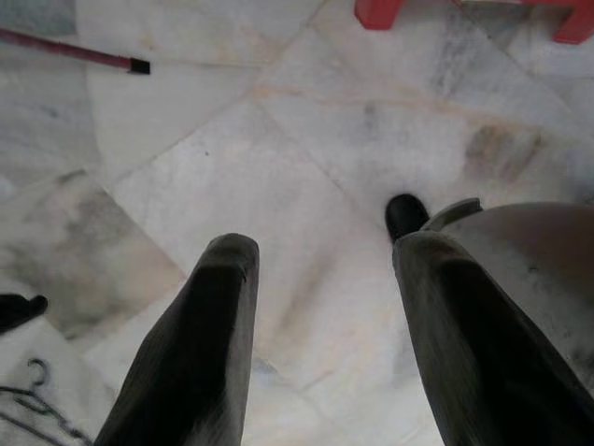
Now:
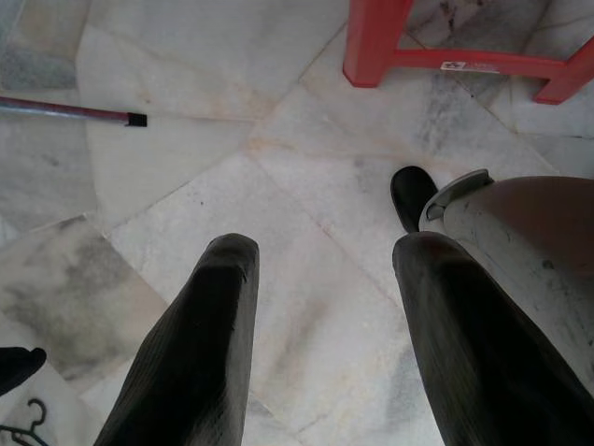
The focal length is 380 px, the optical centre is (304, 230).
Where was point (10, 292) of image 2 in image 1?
[9, 250]
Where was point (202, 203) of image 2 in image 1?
[207, 154]
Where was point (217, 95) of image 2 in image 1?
[222, 40]
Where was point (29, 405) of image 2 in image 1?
[30, 365]
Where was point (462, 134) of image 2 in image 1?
[477, 78]
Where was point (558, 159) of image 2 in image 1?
[577, 103]
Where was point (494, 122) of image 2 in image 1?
[511, 66]
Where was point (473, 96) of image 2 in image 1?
[489, 37]
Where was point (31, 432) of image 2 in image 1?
[32, 393]
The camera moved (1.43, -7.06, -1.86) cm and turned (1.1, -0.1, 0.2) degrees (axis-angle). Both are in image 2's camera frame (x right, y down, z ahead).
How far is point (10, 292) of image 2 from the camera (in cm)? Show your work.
Match in image 1: (9, 250)
Lens distortion: small
Without the rotation = (9, 250) rotated by (-1.1, 0.1, -0.2) degrees = (10, 258)
Parallax in y = 258 - 292 = -34 px
Pixels from centre = 258 - 230 = 28 px
Depth = (focal length × move down - pixels from centre × move ahead) / parallax = (380 × (-7.06) - 28 × (-1.86)) / (-34) = (-2682.8 - (-52.08)) / (-34) = -2630.72 / (-34) = 77.4 cm
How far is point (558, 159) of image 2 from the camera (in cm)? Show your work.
Match in image 1: (577, 103)
Lens distortion: small
Without the rotation = (577, 103) rotated by (-1.1, 0.1, -0.2) degrees = (576, 110)
Parallax in y = 110 - 159 = -49 px
Pixels from centre = 110 - 230 = -120 px
Depth = (focal length × move down - pixels from centre × move ahead) / parallax = (380 × (-7.06) - (-120) × (-1.86)) / (-49) = (-2682.8 - 223.2) / (-49) = -2906 / (-49) = 59.3 cm
